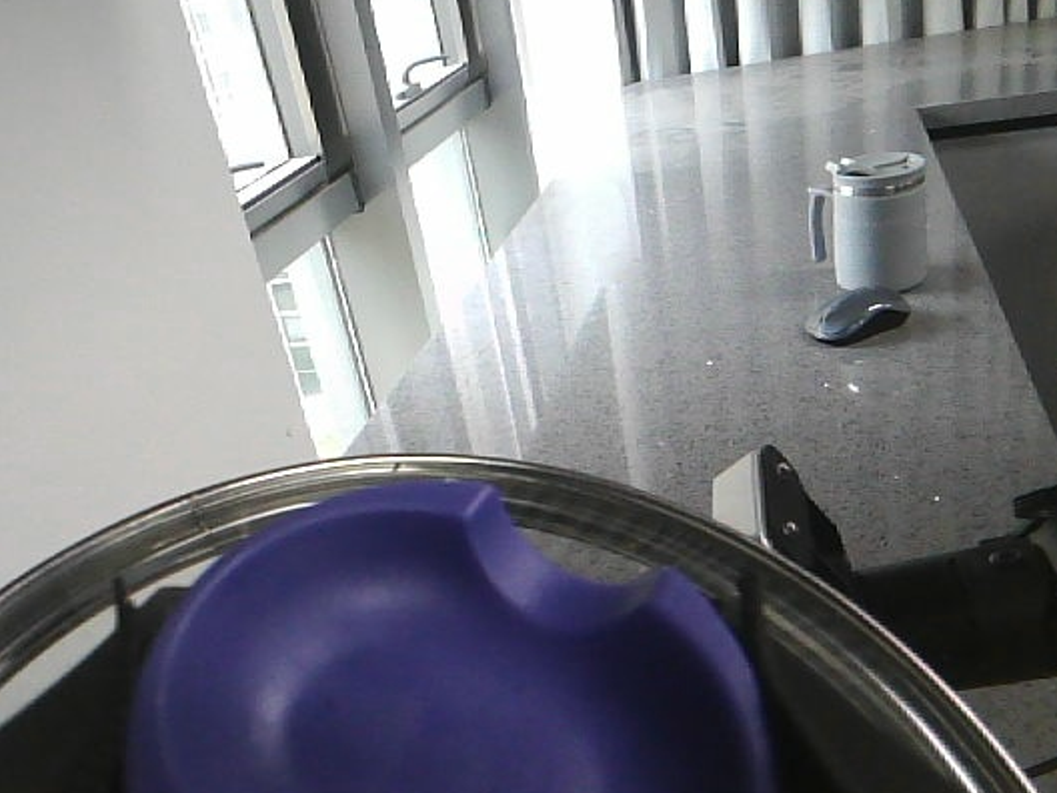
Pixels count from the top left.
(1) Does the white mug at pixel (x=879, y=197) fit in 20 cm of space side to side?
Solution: yep
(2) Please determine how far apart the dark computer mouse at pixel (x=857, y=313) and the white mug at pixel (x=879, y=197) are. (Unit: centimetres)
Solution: The Euclidean distance from the dark computer mouse at pixel (x=857, y=313) to the white mug at pixel (x=879, y=197) measures 12.2 cm.
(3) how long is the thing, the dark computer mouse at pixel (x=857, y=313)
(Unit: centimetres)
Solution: Based on the photo, the length of the dark computer mouse at pixel (x=857, y=313) is estimated at 9.3 cm.
